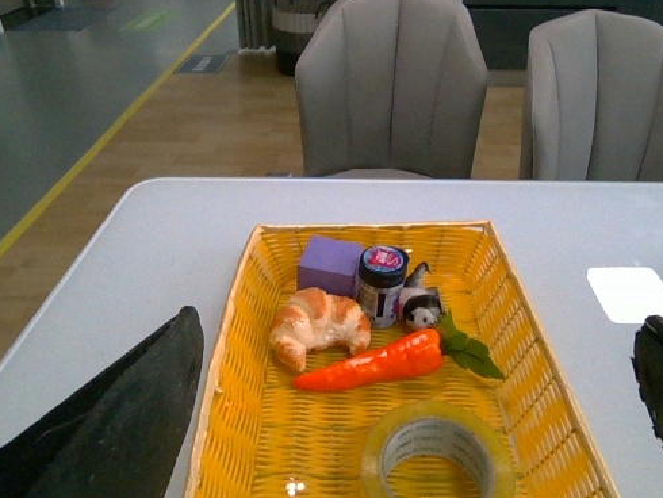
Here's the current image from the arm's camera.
The horizontal and vertical correction to target the yellow tray located at 555,426 is 13.9 cm to the right and 27.9 cm down.
The forward distance from the fingertips along the approach axis to the yellow tray located at 555,426 is 20.1 cm.
